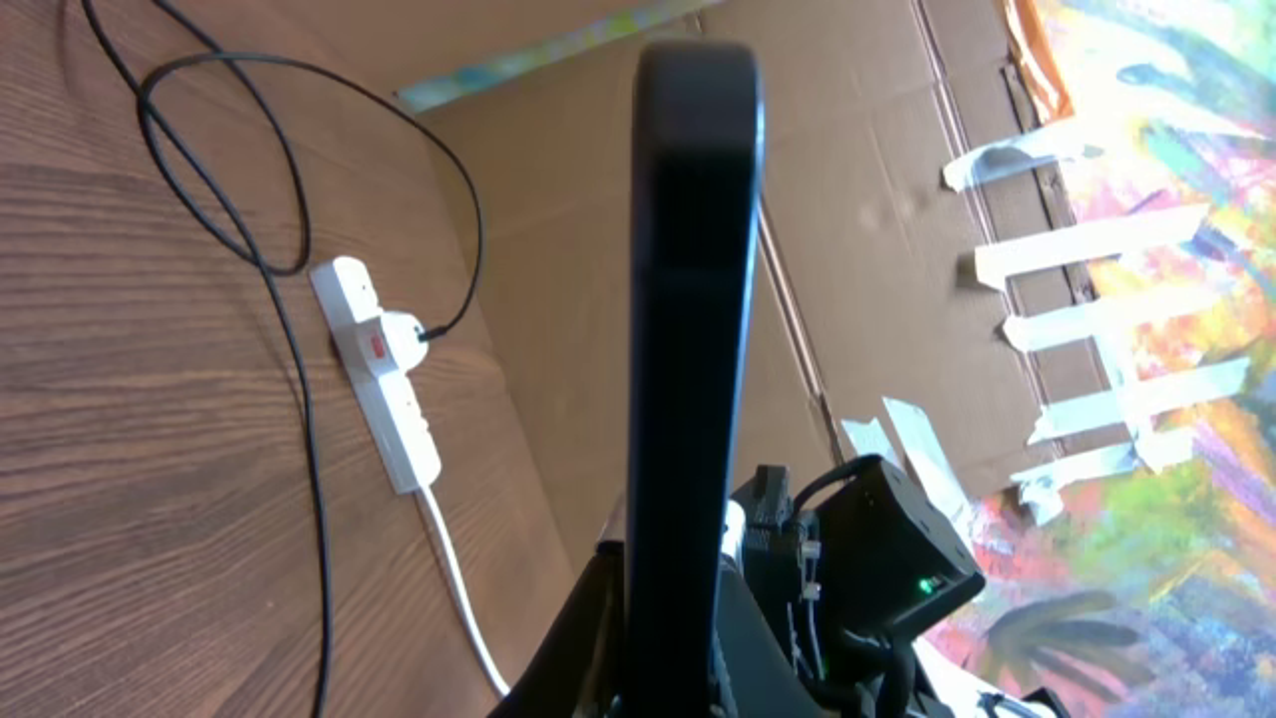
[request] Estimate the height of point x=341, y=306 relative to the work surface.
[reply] 0.017 metres
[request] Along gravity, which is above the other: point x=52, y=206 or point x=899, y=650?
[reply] point x=899, y=650
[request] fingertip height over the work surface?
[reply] 0.254 metres
